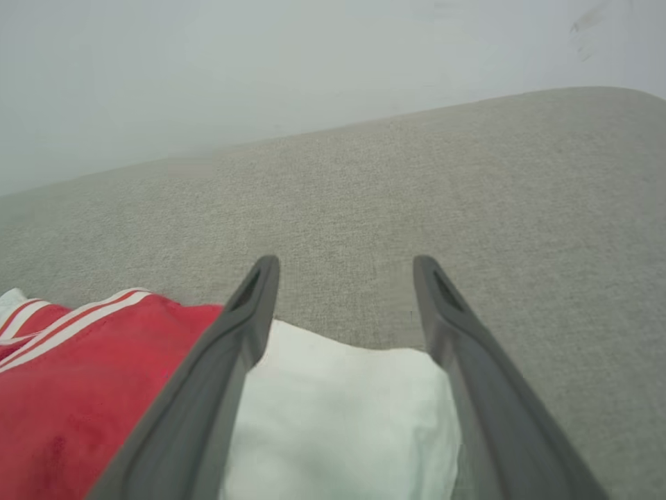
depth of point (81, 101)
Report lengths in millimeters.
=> roughly 521 millimeters
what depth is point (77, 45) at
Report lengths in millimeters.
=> roughly 468 millimeters
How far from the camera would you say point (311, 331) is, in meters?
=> roughly 0.192 meters
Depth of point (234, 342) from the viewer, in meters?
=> roughly 0.079 meters
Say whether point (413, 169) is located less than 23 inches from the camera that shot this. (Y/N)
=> Y
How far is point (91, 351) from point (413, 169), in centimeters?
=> roughly 24.8 centimeters
